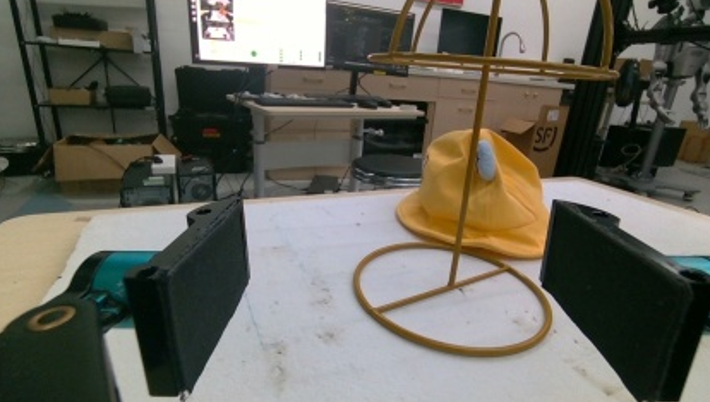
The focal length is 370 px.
| nearest pick (the point at (288, 318), the yellow hat at (479, 201)) | the point at (288, 318) |
| real distance the point at (285, 33) to the yellow hat at (479, 201) | 1613 millimetres |
| Euclidean the point at (288, 318)–the point at (433, 98) | 2739 millimetres |
